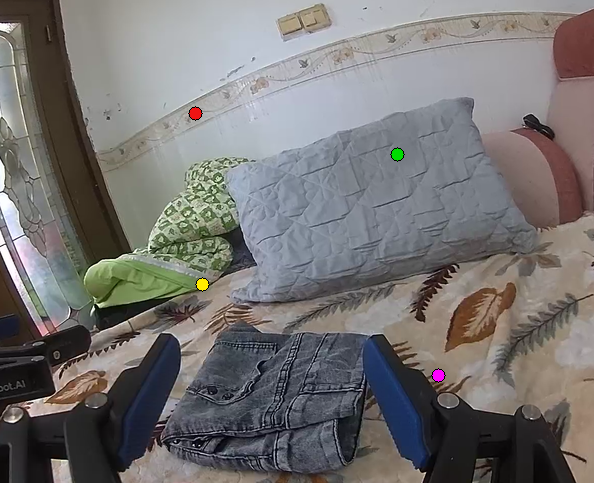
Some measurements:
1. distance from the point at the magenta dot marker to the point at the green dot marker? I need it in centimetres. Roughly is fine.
46
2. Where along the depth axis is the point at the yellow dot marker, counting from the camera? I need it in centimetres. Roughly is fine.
77
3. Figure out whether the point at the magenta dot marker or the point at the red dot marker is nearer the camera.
point at the magenta dot marker
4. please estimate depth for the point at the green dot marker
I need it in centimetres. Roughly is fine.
63
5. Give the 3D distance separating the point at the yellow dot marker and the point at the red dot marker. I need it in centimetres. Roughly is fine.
69
